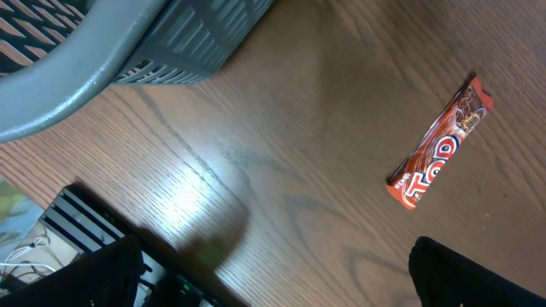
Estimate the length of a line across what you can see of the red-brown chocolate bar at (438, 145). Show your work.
Physical size ≈ 17.7 cm
Edge pixels: (396, 199), (482, 90)
Size in the image = √((482 − 396)² + (199 − 90)²) = 139 px
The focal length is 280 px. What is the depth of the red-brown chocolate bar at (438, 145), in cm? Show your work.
Depth = focal length × physical size ÷ size in the image = 280 × 17.7 ÷ 139 = 35.7 cm
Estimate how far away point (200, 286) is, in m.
0.381
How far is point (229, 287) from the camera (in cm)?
39.5
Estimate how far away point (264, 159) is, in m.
0.373
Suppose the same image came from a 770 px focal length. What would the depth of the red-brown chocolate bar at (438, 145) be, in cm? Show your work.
Depth = focal length × physical size ÷ size in the image = 770 × 17.7 ÷ 139 = 98.1 cm
